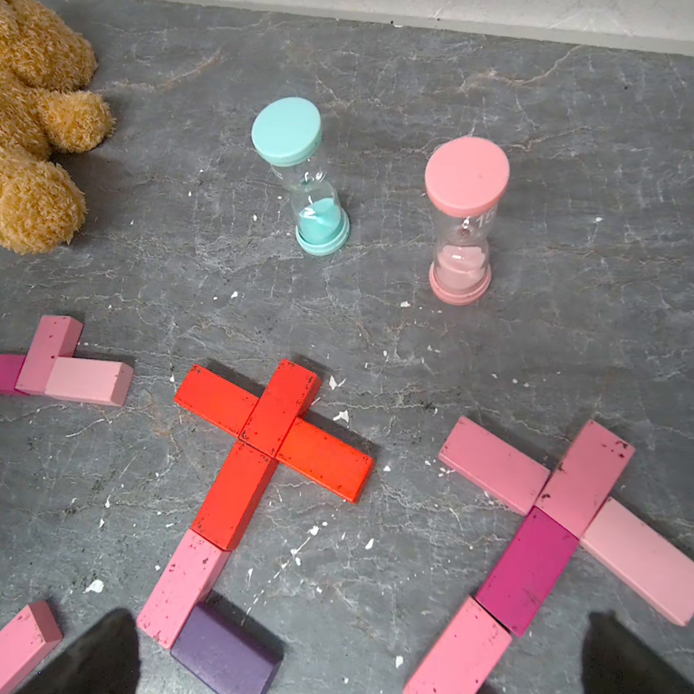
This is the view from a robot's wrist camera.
Aiming the tool tip at the purple block near x=218, y=652 without moving forward requires nine centimetres left and sixteen centimetres down.
Seen from the camera, the purple block near x=218, y=652 lies at a depth of twenty-six centimetres.
Along the gripper's pointing direction, the red block near x=245, y=474 lies ahead of the fingertips by seventeen centimetres.
I need to move sideways to line up with the pink block near x=672, y=582, and the move is sixteen centimetres right.
From the viewpoint of this photo, the pink block near x=672, y=582 is twenty-three centimetres away.
